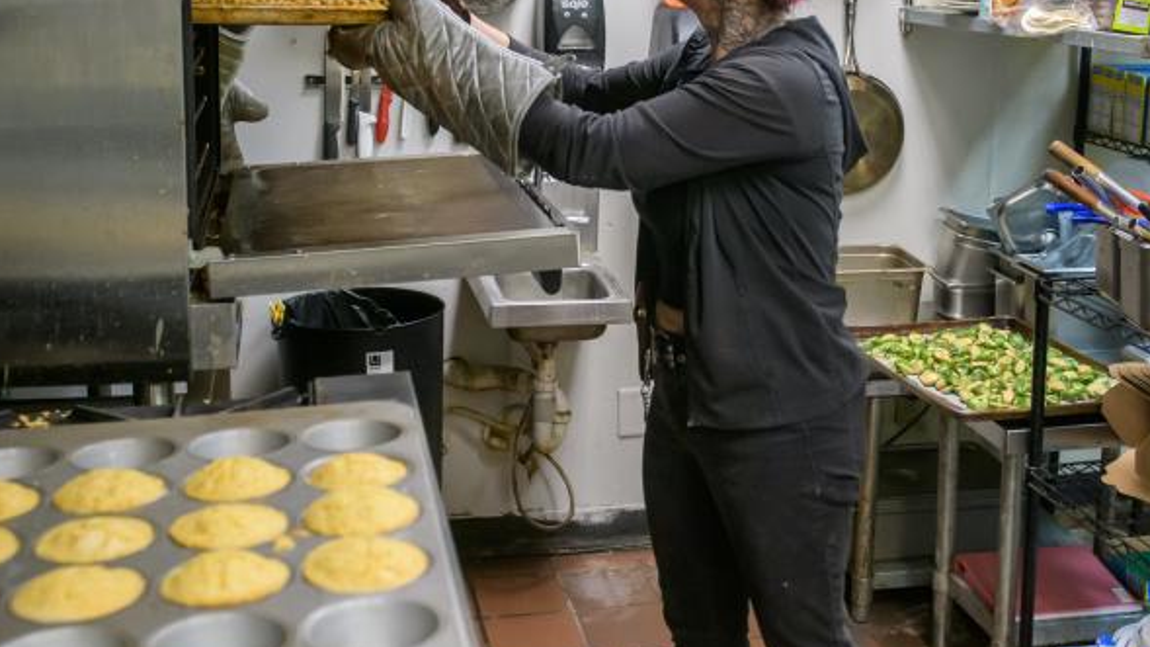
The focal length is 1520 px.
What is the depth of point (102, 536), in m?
1.59
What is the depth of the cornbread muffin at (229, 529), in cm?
161.6
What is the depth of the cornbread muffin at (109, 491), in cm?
169.7
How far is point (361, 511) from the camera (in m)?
1.65
